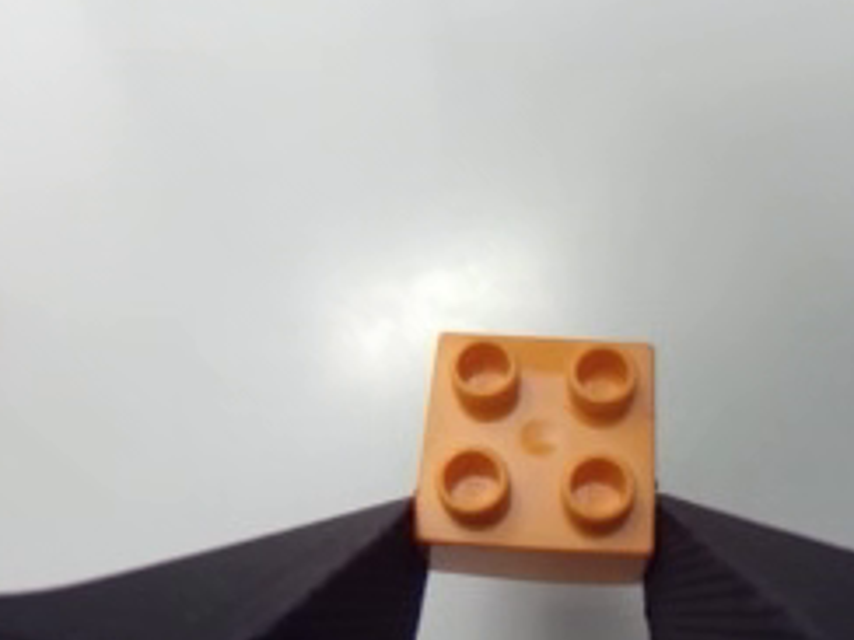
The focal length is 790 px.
the orange brick @ 537,484 grip opening	0.030 m.
the orange brick @ 537,484 distance from lens	0.102 m.
